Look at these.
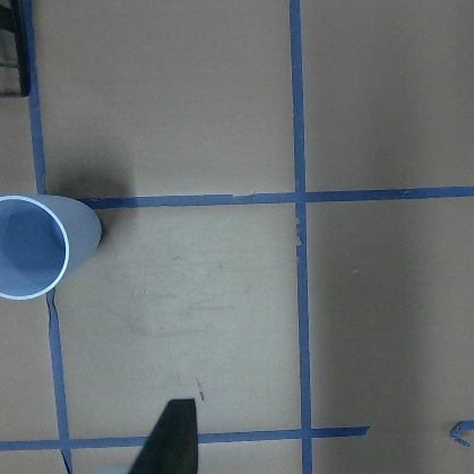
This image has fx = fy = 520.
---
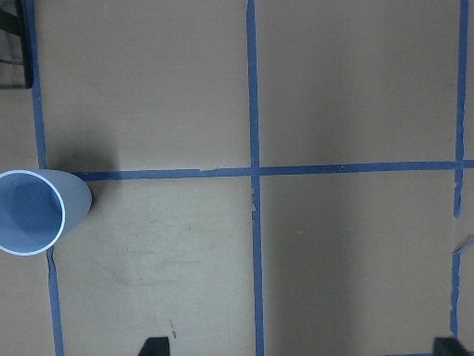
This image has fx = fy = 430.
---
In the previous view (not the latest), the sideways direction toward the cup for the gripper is left.
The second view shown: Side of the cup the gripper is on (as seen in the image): right
